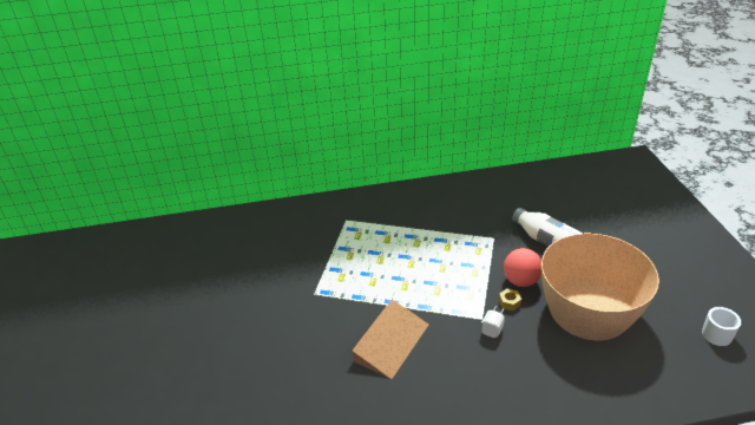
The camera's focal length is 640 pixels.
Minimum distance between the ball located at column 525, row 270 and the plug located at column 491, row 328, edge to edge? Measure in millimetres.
66

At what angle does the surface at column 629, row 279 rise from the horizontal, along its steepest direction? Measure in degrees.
73

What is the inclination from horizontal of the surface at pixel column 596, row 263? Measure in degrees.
73

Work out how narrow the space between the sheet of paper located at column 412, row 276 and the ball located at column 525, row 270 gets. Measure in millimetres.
34

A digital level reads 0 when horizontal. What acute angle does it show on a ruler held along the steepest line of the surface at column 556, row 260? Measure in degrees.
77

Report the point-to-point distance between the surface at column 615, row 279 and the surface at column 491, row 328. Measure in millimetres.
249

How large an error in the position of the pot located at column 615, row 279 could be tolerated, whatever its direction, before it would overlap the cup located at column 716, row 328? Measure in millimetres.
93

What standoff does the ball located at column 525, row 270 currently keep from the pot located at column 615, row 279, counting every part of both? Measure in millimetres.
13

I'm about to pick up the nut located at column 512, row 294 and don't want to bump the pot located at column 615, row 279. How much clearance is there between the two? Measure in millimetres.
41

